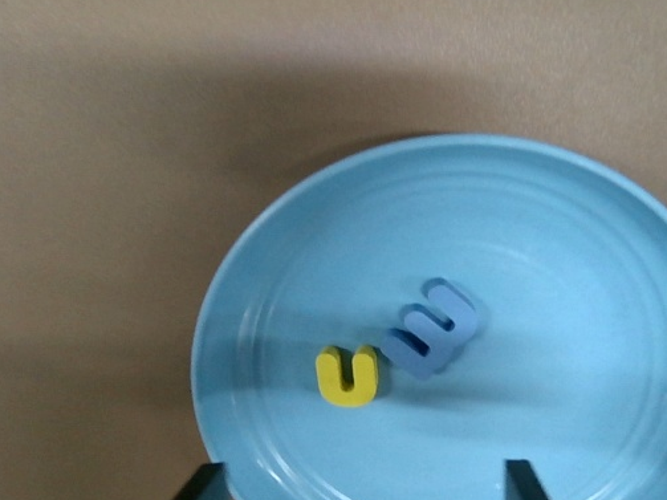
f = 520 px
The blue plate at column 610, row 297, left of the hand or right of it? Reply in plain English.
To grasp the blue plate at column 610, row 297, the jaws have to slide right.

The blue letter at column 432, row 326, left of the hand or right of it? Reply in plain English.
To grasp the blue letter at column 432, row 326, the jaws have to slide right.

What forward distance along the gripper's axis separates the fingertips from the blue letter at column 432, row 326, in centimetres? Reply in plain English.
For the fingertips to be even with the blue letter at column 432, row 326, the arm must advance 3.5 centimetres.

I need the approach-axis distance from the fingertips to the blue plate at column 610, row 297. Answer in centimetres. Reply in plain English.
In the gripper's forward direction, the gap from the tips to the blue plate at column 610, row 297 measures 2.9 centimetres.

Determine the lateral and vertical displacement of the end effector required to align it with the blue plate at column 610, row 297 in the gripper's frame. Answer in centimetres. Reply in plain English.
The alignment correction needed for the blue plate at column 610, row 297 in the tool frame is 8.8 centimetres right and 5.2 centimetres up.

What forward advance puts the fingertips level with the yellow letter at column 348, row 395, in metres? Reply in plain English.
Along the tool axis, the yellow letter at column 348, row 395 sits beyond the tool tip by 0.039 metres.

